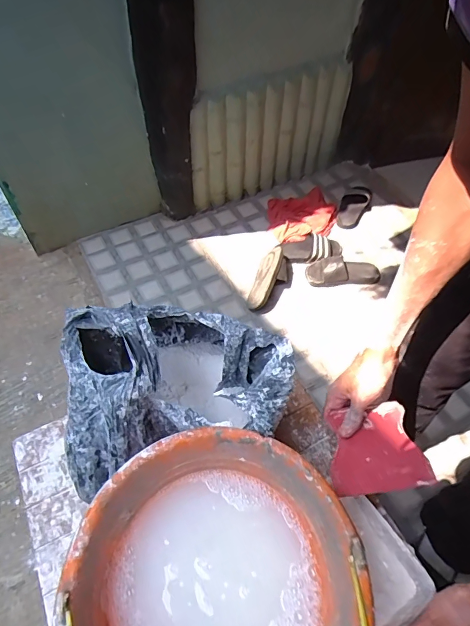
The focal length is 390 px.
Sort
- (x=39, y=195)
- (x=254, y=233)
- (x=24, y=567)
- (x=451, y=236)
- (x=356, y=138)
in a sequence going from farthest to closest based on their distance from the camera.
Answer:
(x=356, y=138) > (x=254, y=233) > (x=39, y=195) > (x=24, y=567) > (x=451, y=236)

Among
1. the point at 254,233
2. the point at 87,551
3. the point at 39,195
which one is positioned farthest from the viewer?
the point at 254,233

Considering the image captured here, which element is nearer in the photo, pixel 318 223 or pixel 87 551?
pixel 87 551

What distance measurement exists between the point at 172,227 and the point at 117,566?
1.253m

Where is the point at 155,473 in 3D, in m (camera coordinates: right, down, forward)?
(-0.088, 0.176, 0.432)

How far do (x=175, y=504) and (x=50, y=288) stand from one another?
3.463 feet

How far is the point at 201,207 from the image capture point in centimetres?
154.3

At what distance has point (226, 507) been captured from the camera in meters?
0.462

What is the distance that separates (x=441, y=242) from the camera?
0.416 meters

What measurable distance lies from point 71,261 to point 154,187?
40.8 centimetres

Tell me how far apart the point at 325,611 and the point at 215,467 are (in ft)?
0.593

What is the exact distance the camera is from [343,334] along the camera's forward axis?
129.3 centimetres

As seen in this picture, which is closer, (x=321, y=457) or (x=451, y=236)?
(x=451, y=236)

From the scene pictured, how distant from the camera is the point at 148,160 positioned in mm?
1392

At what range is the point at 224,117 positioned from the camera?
48.92 inches

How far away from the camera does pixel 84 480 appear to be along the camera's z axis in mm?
465

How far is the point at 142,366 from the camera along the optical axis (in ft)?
1.292

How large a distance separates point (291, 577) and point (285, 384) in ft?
0.673

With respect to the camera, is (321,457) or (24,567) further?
(24,567)

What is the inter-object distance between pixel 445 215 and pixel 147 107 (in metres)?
1.039

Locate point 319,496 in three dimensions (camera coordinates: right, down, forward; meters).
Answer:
(0.087, 0.190, 0.405)

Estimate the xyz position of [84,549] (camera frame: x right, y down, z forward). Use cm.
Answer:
(-14.0, 22.0, 36.6)

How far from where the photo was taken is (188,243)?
4.840 feet
